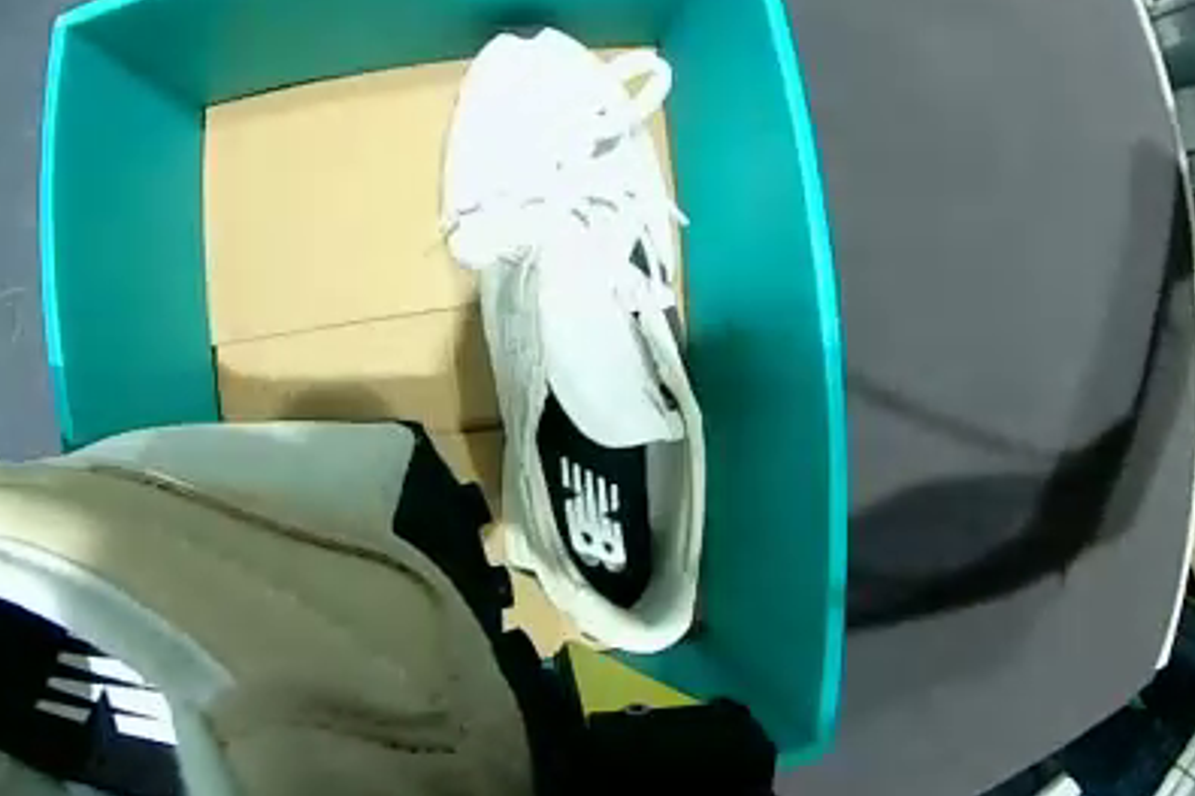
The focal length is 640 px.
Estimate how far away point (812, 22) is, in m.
0.335
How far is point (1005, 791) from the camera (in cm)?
131.3
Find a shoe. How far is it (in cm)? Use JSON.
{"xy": [588, 358], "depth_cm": 23.2}
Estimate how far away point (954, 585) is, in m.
0.390
